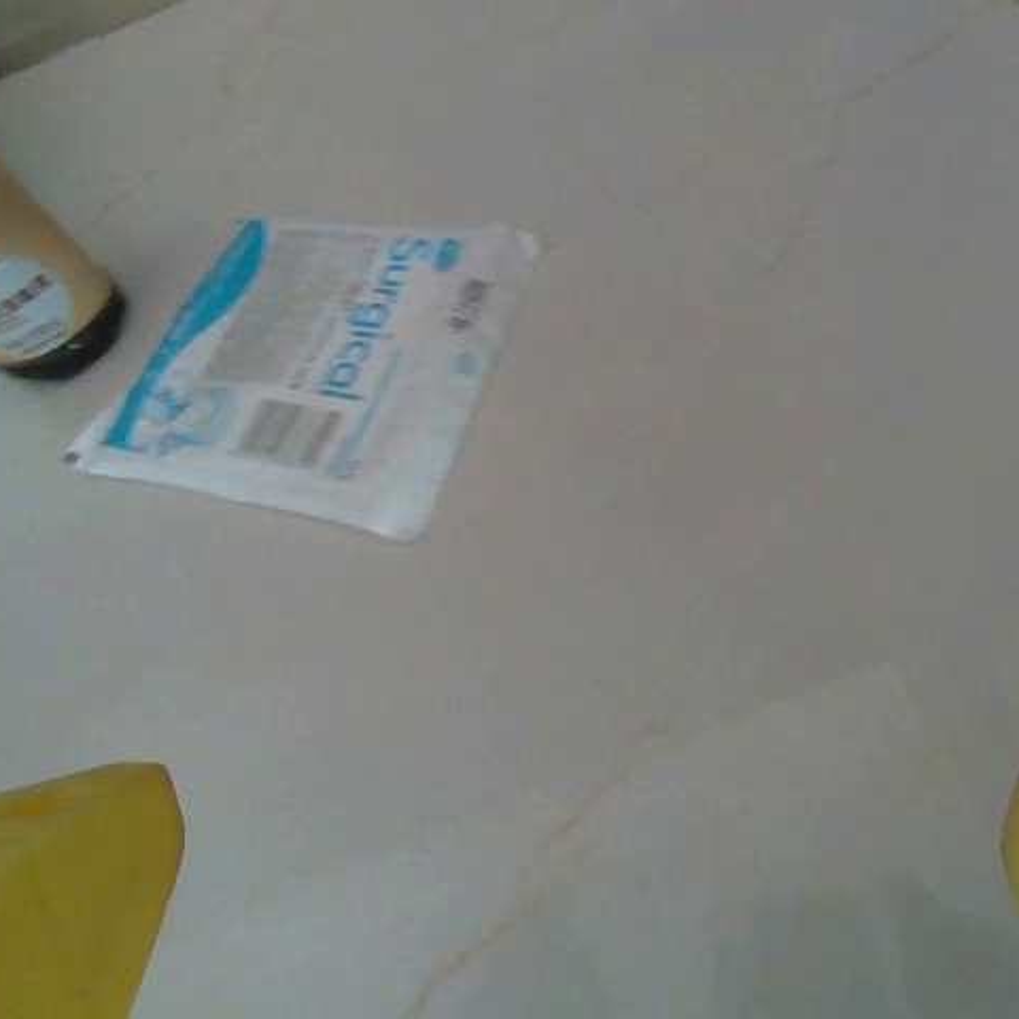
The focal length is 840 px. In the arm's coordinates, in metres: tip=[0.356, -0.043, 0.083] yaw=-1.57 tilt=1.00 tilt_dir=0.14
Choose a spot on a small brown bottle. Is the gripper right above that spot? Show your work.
Small brown bottle: pixel (1, 279)
Spot straight below the gripper: (666, 876)
Gap right in the image ≈ -0.170 m
Gap up in the image ≈ 0.145 m
Image right, in the arm's axes = (cos(yaw), sin(yaw)) = (cos(-1.57), sin(-1.57)) = (0.001, -1.000)
Image up, in the arm's axes = (-sin(yaw), cos(yaw)) = (1.000, 0.001)
Move = gap right × image right + gap up × image up = -0.170 × (0.001, -1.000) + 0.145 × (1.000, 0.001) = (0.145, 0.170) m
Target = tip + move = (0.356, -0.043) + (0.145, 0.170) = (0.501, 0.127) m
Distance to move = √(0.145² + 0.170²) = 0.223 m
Lined up (within 0.02 m)? 0.223 ≥ 0.02, so no
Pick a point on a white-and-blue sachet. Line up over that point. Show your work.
White-and-blue sachet: pixel (319, 372)
Spot straight below the gripper: (666, 876)
Gap right in the image ≈ -0.091 m
Gap up in the image ≈ 0.129 m
Image right, in the arm's axes = (cos(yaw), sin(yaw)) = (cos(-1.57), sin(-1.57)) = (0.001, -1.000)
Image up, in the arm's axes = (-sin(yaw), cos(yaw)) = (1.000, 0.001)
Move = gap right × image right + gap up × image up = -0.091 × (0.001, -1.000) + 0.129 × (1.000, 0.001) = (0.129, 0.091) m
Target = tip + move = (0.356, -0.043) + (0.129, 0.091) = (0.485, 0.048) m
Distance to move = √(0.129² + 0.091²) = 0.158 m
Lined up already (within 0.02 m)? 0.158 ≥ 0.02, so no
